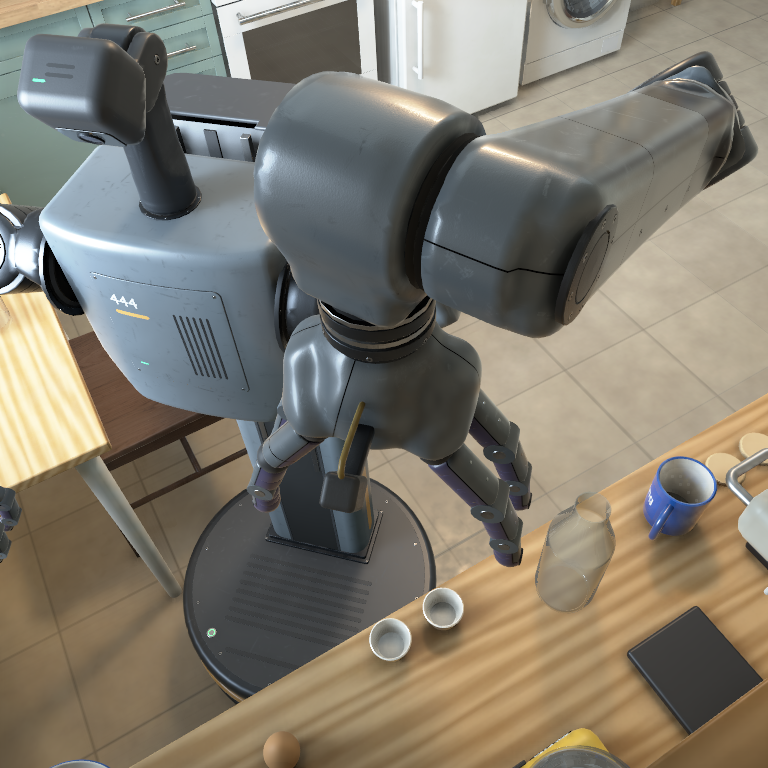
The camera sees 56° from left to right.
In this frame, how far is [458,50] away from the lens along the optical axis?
2.979 m

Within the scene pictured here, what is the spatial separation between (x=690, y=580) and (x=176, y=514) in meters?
1.515

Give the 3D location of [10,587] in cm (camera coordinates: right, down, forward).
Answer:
(-102.0, 55.6, 198.7)

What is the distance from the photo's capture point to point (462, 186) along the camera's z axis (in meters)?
0.263

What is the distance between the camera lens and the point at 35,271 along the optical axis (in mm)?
850

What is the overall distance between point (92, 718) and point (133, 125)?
1.609 m

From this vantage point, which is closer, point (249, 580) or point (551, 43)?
point (249, 580)

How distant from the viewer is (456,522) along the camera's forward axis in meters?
2.050

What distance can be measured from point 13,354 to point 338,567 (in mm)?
846

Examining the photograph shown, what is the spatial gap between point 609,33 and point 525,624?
3.340 m

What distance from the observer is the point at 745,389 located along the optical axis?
2294mm

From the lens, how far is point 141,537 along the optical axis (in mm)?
1681

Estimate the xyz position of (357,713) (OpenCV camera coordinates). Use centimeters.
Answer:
(-3.3, 40.8, 90.0)

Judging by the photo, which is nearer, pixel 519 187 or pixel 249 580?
pixel 519 187

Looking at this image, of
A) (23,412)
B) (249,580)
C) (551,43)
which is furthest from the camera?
(551,43)

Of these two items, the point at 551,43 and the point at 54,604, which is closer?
the point at 54,604

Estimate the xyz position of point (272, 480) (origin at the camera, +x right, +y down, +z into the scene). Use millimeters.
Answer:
(-74, 64, 483)

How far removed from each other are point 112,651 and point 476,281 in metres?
1.901

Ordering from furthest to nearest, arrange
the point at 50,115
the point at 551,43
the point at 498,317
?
the point at 551,43
the point at 50,115
the point at 498,317

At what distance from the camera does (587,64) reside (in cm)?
355.2

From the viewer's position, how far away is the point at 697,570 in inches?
39.18

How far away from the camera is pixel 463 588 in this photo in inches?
39.13

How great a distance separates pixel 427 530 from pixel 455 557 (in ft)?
0.362
